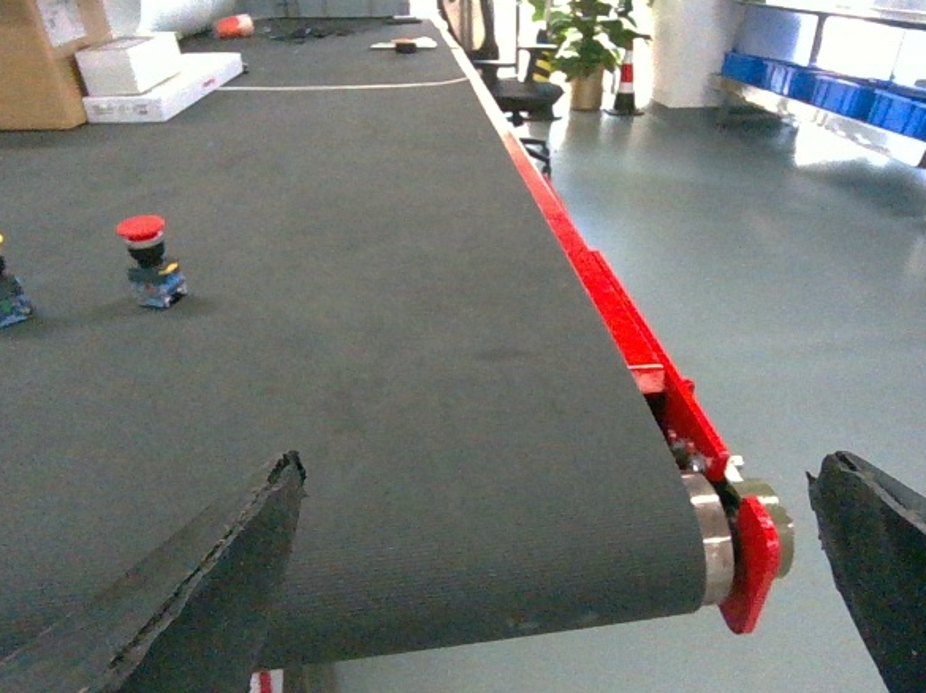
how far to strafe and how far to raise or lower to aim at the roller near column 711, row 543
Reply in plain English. 12.0 centimetres to the right and 24.0 centimetres down, then it's aligned.
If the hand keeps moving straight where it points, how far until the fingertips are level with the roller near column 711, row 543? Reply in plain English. 19.6 centimetres ahead.
